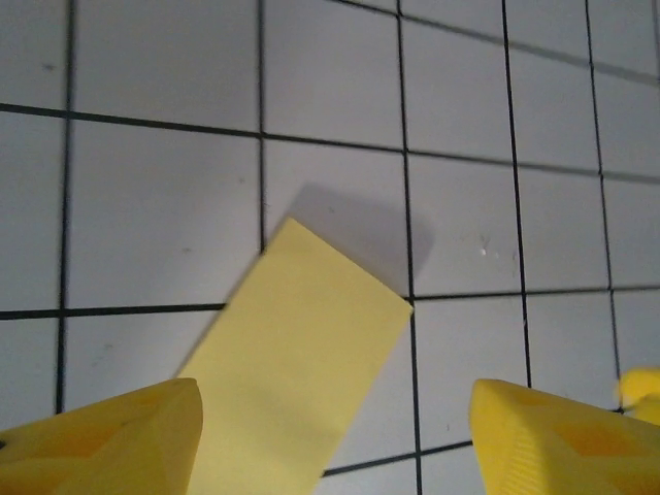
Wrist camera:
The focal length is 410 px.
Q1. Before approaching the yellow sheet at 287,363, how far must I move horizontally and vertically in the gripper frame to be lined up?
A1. left by 2.6 centimetres / down by 9.1 centimetres

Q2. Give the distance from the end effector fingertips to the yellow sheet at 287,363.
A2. 14.7 centimetres

